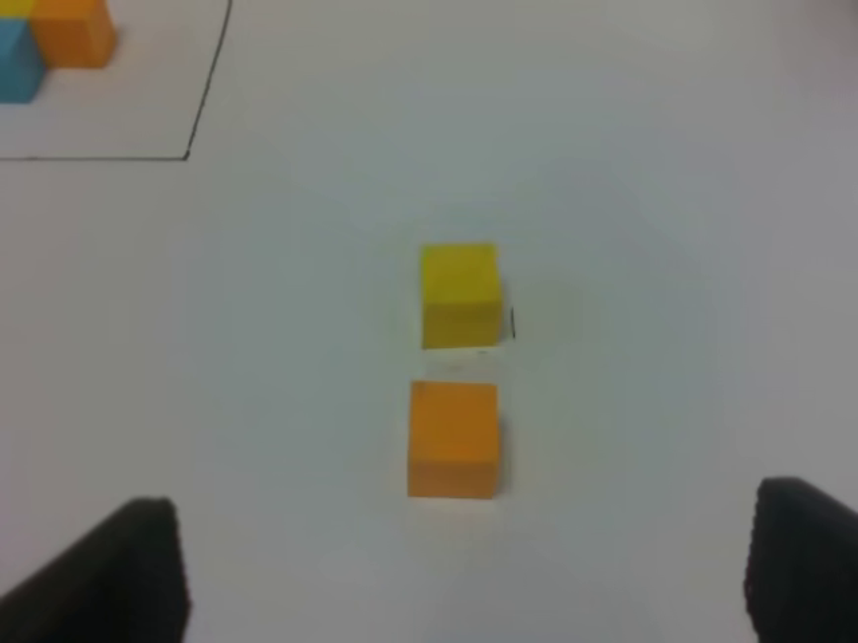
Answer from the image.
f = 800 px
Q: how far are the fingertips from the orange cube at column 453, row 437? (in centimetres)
23.7
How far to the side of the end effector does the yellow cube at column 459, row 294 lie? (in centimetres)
1.3 right
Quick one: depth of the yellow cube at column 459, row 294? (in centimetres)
40.3
